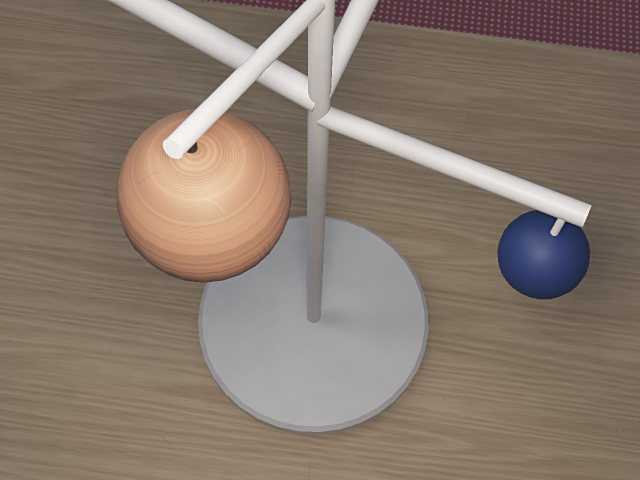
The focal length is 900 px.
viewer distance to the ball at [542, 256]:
379 mm
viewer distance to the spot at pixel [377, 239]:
640 mm
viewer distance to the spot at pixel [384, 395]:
591 mm
